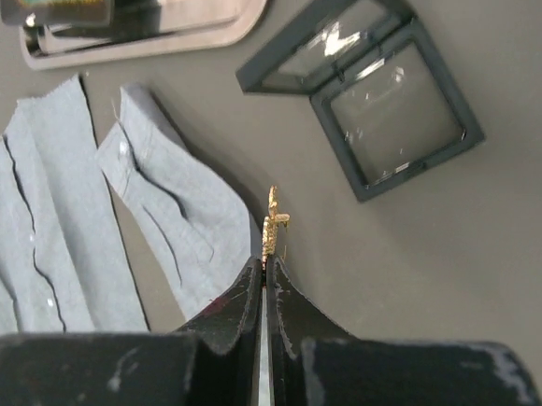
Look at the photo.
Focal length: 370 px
lens-to-surface at [189, 81] distance: 281 mm
distance from camera to the surface at [416, 128]: 183 mm
point-to-point distance the surface at [139, 100]–the surface at [189, 81]: 42 mm
